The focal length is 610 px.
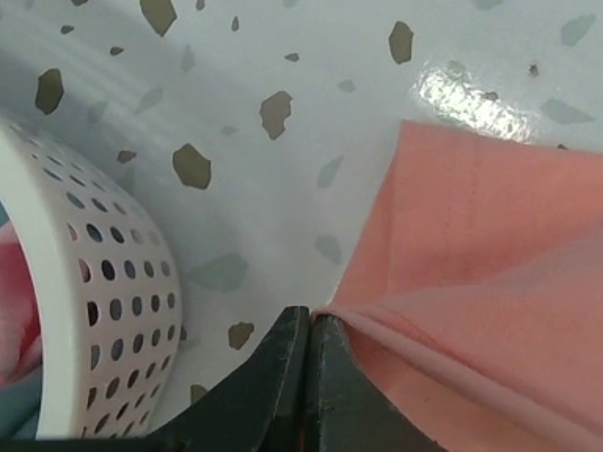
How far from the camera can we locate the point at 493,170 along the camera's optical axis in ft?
0.598

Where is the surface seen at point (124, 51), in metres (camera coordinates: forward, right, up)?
(0.244, -0.069, 0.068)

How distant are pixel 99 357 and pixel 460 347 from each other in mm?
100

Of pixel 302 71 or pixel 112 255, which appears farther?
pixel 302 71

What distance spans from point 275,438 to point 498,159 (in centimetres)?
13.2

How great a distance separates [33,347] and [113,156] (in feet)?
0.336

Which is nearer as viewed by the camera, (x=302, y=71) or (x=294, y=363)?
(x=294, y=363)

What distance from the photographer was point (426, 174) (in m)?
0.190

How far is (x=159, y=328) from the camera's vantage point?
20.3 cm

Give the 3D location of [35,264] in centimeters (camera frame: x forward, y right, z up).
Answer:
(14.7, -6.2, -0.9)

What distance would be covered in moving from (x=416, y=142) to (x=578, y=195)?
5.2 centimetres

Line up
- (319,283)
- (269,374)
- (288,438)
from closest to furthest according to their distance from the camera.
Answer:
(288,438)
(269,374)
(319,283)

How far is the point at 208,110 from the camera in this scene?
9.03 inches

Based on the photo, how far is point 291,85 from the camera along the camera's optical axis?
0.216 meters

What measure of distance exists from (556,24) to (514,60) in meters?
0.016

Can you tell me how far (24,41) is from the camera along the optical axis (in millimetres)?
263

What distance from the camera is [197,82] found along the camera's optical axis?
0.758ft

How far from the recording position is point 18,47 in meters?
0.264

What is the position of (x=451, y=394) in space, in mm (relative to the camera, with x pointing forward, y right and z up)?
(177, 44, -50)

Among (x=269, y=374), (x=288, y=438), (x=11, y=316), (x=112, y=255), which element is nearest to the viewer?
(x=288, y=438)

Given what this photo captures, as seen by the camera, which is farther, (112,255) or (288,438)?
(112,255)

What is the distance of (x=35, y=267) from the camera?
0.147 m

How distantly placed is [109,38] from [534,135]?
0.547 feet
